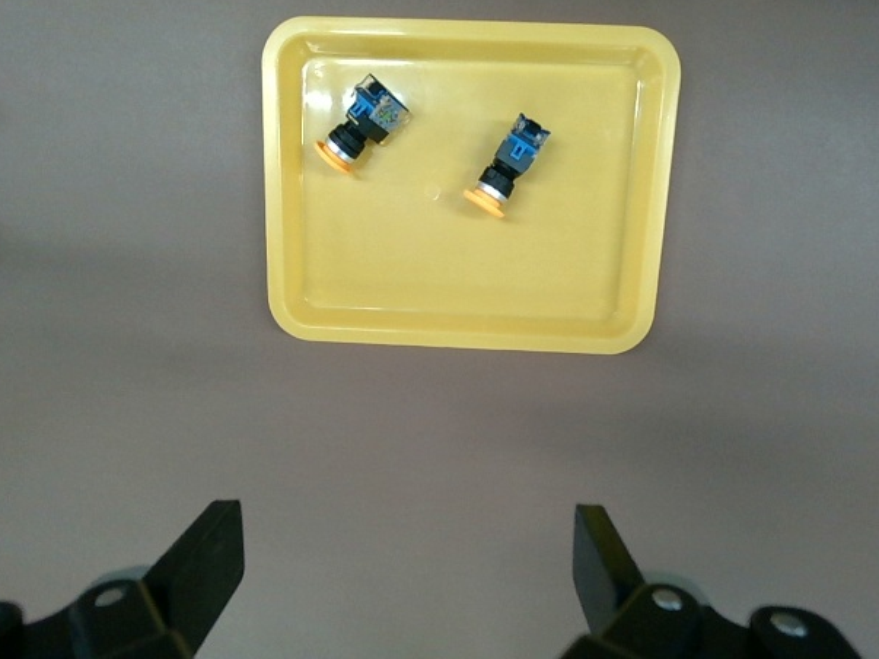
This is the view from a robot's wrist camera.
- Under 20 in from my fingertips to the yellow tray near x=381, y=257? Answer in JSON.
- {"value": true}
